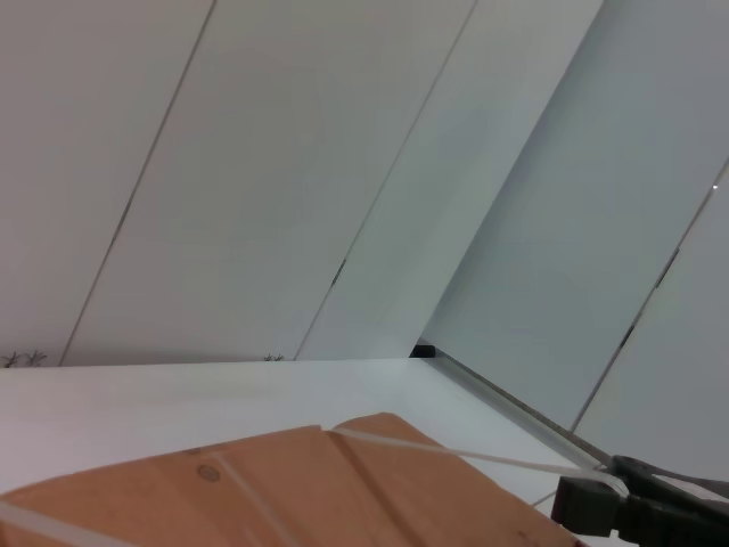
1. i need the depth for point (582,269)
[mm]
~1117 mm.
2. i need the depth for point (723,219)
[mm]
~1016 mm.
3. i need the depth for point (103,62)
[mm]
~560 mm.
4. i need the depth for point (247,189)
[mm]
~728 mm.
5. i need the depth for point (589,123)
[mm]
~1123 mm.
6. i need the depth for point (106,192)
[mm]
~612 mm.
